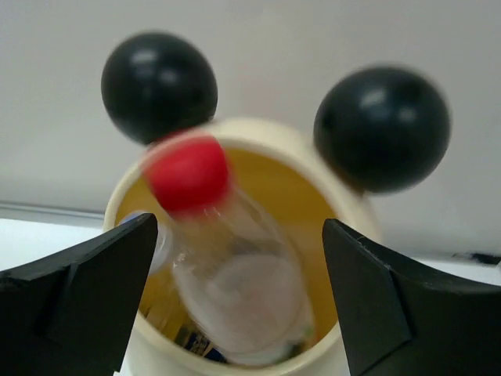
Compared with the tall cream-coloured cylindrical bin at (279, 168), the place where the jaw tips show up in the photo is lower.
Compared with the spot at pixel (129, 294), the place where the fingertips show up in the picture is higher.
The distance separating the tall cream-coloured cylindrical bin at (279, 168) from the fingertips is 4.8cm.
